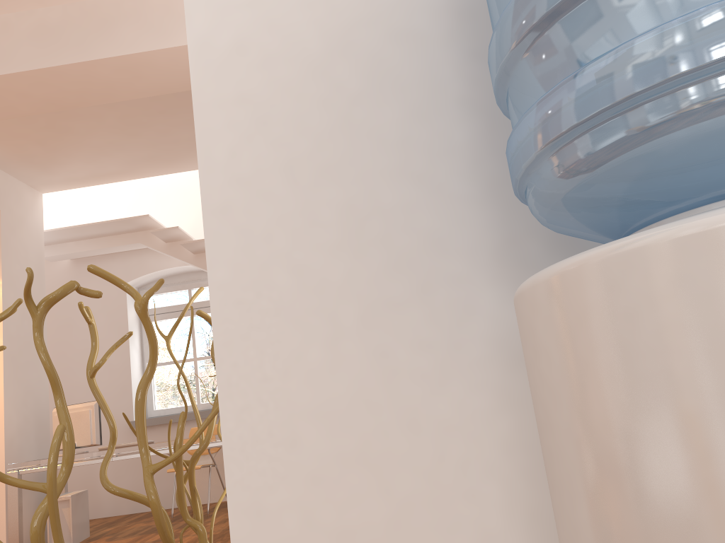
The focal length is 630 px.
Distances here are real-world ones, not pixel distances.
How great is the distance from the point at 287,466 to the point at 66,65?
3656 millimetres

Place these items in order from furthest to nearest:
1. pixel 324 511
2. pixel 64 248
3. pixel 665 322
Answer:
1. pixel 64 248
2. pixel 324 511
3. pixel 665 322

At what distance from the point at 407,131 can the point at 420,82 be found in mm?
73

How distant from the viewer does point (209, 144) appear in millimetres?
856

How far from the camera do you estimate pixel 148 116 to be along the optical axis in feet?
17.1

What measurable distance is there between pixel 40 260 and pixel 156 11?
353 cm

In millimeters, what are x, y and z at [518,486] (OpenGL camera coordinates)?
(185, -254, -742)

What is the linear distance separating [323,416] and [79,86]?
383cm

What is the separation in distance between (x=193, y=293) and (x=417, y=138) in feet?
30.1

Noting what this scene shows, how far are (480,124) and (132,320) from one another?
7.35 m

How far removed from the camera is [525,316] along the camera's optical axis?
515 mm

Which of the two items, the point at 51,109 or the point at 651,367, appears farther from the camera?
the point at 51,109

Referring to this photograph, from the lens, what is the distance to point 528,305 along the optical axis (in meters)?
0.50

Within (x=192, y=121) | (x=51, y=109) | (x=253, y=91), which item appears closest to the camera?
(x=253, y=91)

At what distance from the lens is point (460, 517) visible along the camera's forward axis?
2.43 ft

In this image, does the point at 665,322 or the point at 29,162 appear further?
the point at 29,162

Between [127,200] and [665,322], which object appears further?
[127,200]

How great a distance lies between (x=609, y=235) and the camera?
553 mm

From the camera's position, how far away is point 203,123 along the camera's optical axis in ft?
2.83

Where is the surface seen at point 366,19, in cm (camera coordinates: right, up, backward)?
(1, 35, -88)

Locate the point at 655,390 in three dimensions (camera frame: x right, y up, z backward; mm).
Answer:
(181, -73, -387)

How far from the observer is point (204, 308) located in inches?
304

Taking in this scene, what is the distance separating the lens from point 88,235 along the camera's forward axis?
6823 millimetres
